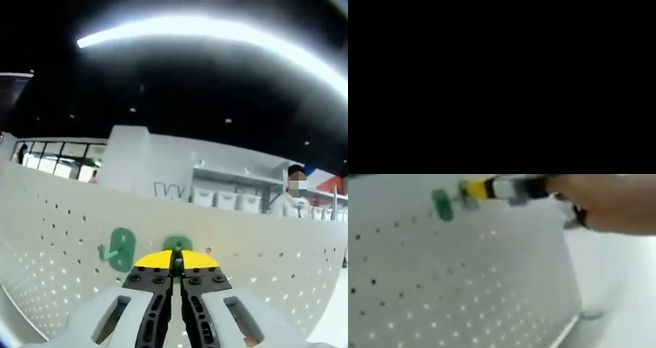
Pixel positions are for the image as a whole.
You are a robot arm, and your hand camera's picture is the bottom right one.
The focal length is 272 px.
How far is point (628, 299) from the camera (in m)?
0.530
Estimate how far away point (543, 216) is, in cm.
52.0
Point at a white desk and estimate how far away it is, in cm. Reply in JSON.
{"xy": [653, 337], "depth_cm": 36.2}
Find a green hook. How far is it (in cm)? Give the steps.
Pixel: (443, 206)
Edges: (438, 190), (448, 220)
Apparent size = sqrt((448 - 438)**2 + (220 - 190)**2) = 32 px
True size ~ 4.3 cm
Distance = focal length * true size / apparent size = 272 * 4.3 / 32 = 36.5 cm
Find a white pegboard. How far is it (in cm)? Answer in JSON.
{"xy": [371, 299], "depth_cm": 27.5}
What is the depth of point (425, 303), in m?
0.319
